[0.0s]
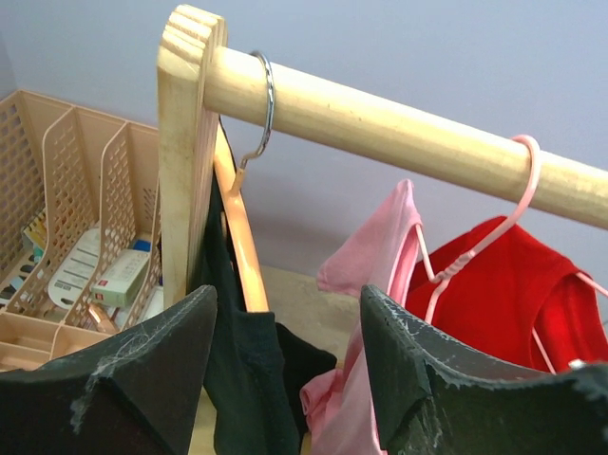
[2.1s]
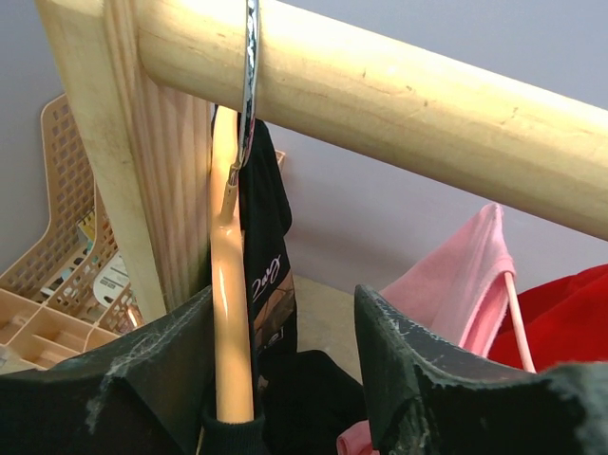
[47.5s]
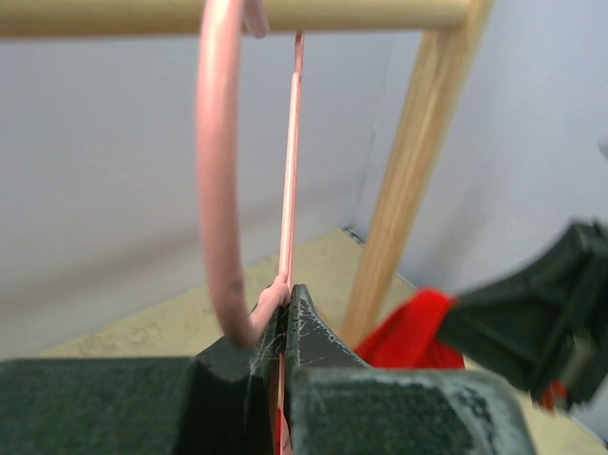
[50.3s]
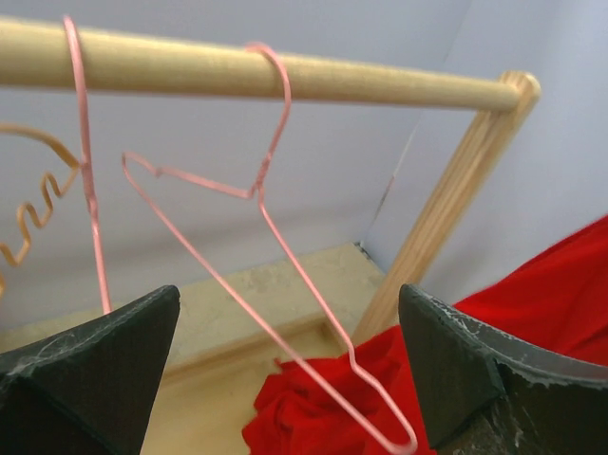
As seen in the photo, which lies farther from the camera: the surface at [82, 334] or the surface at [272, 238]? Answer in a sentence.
Ranking the surface at [82, 334] and the surface at [272, 238] by depth, the farther comes out as the surface at [272, 238].

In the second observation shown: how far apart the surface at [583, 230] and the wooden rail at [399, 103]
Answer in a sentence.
The surface at [583, 230] and the wooden rail at [399, 103] are 5.6 centimetres apart.

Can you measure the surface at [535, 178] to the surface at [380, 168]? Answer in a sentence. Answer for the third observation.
The direct distance between the surface at [535, 178] and the surface at [380, 168] works out to 34.3 centimetres.

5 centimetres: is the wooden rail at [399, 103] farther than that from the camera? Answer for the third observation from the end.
yes

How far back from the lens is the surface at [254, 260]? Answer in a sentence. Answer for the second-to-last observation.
The surface at [254, 260] has a depth from the camera of 83.8 centimetres.

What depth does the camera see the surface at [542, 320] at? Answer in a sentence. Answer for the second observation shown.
From the lens, the surface at [542, 320] is about 37.6 centimetres away.

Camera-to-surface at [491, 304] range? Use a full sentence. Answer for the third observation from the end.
The distance between the camera and the surface at [491, 304] comes out to 23.6 centimetres.

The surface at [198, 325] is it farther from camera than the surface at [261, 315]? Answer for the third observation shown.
yes

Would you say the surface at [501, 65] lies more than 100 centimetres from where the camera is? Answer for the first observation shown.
no

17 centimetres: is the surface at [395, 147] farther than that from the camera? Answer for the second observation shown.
no

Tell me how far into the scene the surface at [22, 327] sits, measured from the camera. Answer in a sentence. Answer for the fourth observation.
The surface at [22, 327] lies at roughly 63.1 centimetres from the camera.

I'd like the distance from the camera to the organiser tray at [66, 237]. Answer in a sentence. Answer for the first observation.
Relative to the camera, the organiser tray at [66, 237] sits at a depth of 63.6 centimetres.

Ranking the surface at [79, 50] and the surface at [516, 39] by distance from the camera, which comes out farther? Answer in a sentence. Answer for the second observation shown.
Measured from the camera, the farther of the surface at [79, 50] and the surface at [516, 39] is the surface at [516, 39].

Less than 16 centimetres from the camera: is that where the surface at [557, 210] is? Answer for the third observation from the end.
yes

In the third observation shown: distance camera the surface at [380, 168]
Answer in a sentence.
Looking through the camera, the surface at [380, 168] is about 87.0 centimetres away.

